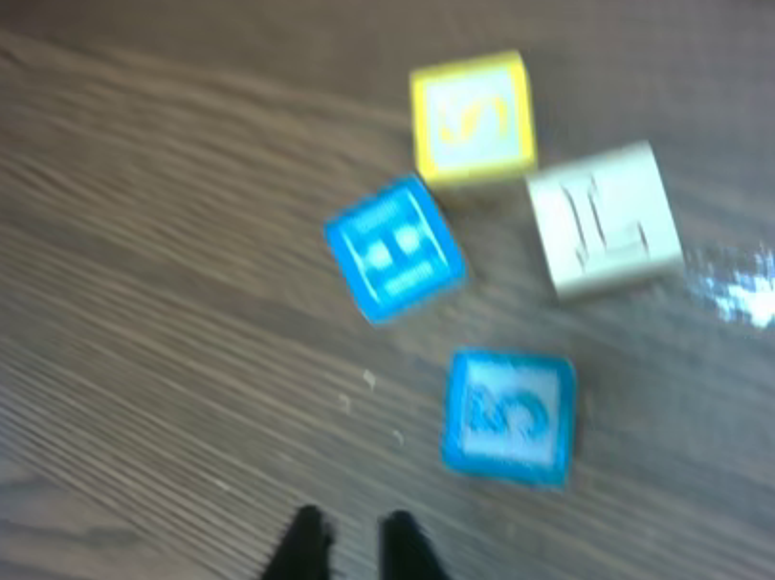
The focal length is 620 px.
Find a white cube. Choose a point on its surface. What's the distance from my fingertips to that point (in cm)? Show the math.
Where the fingertips would meet: pixel (370, 541), depth ≈ 9.5 cm
White cube: pixel (605, 217), depth ≈ 15.1 cm
Forward = object depth − fingertip depth = 15.1 − 9.5 = 5.6 cm
Right of the fingertips ≈ 5.7 cm
Down from the fingertips ≈ -5.8 cm
Straight-line distance = √(forward² + right² + down²) = √(5.6² + 5.7² + (-5.8)²) = 9.9 cm
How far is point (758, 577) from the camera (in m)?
0.156
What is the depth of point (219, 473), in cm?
20.7
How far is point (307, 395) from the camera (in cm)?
20.1
